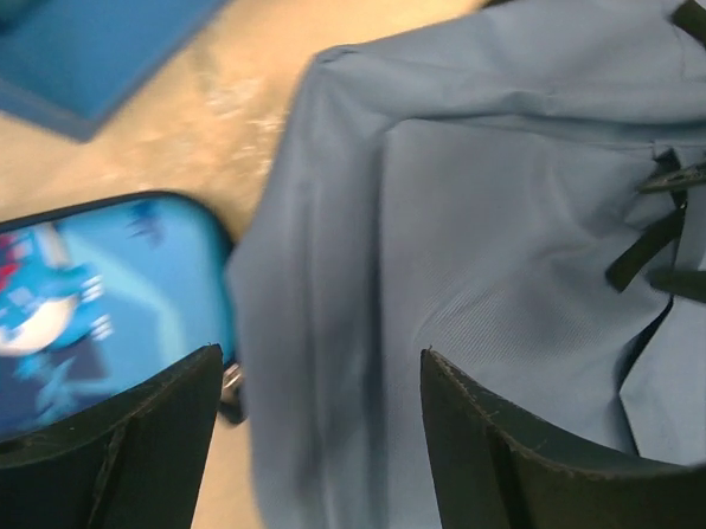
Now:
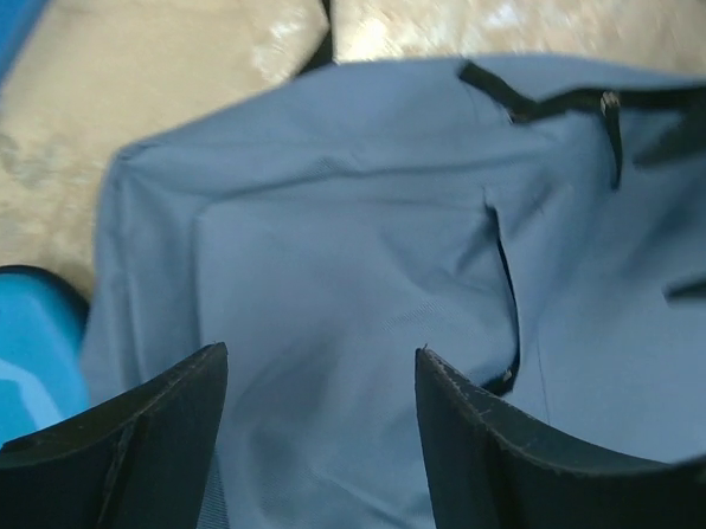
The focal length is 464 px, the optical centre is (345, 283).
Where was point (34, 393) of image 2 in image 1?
[172, 326]
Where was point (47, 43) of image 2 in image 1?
out of view
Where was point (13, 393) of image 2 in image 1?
[152, 319]
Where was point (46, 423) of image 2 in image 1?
[173, 358]
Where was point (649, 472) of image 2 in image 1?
on the gripper
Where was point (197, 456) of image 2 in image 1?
on the gripper
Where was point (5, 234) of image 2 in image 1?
[178, 156]
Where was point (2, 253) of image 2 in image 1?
[170, 173]
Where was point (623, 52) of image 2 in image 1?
out of view
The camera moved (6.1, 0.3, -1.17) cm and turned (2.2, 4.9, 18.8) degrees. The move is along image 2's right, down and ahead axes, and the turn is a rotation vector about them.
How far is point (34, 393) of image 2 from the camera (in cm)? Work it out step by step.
Match in image 1: (172, 326)
Lens distortion: small
With the camera's turn undone = (172, 326) rotated by (-2.2, -4.9, -18.8) degrees = (152, 408)
Disparity in x = 152 - 34 = 118 px
Pixels from centre = 152 - 345 = -193 px
Depth = (focal length × move right - pixels from centre × move ahead) / disparity = (464 × 6.1 - (-193) × (-1.17)) / 118 = (2830.4 - 225.81) / 118 = 2604.59 / 118 = 22.1 cm
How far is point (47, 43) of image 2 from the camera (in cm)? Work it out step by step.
Match in image 1: out of view, so can't triangulate
Depth ≈ 24.8 cm
